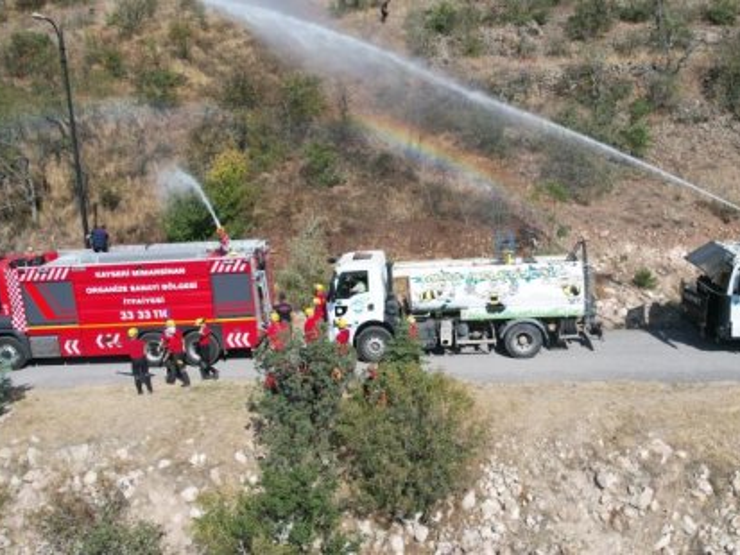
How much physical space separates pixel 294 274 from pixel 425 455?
9.41 metres

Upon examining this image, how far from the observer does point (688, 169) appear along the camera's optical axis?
86.4 ft

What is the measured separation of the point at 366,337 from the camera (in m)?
16.8

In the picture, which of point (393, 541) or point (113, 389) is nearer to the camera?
point (393, 541)

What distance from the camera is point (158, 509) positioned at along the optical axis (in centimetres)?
1289

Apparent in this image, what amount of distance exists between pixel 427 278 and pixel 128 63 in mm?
23438

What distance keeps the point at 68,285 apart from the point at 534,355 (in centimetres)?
1065

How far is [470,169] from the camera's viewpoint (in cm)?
2663

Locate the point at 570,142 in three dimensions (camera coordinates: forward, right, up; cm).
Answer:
(2644, 733, 494)

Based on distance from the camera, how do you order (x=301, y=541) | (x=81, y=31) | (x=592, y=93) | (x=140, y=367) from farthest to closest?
(x=81, y=31)
(x=592, y=93)
(x=140, y=367)
(x=301, y=541)

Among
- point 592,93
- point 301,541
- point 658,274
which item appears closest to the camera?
point 301,541

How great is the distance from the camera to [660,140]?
2850cm

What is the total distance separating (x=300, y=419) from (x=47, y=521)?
14.3 feet

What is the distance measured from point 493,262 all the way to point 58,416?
9593 millimetres

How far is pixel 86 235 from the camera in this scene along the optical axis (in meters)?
21.3

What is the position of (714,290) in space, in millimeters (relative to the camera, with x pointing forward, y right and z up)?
(16254, 7846, -307)

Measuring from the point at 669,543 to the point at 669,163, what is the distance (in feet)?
61.2

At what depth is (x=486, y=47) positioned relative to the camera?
3617cm

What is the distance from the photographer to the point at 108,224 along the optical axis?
25.2 metres

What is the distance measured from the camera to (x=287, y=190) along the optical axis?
83.9 ft

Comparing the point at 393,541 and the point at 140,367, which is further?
the point at 140,367

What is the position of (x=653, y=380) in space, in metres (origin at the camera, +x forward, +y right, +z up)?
(14.98, 5.91, -2.15)

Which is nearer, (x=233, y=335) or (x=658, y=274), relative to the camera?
(x=233, y=335)
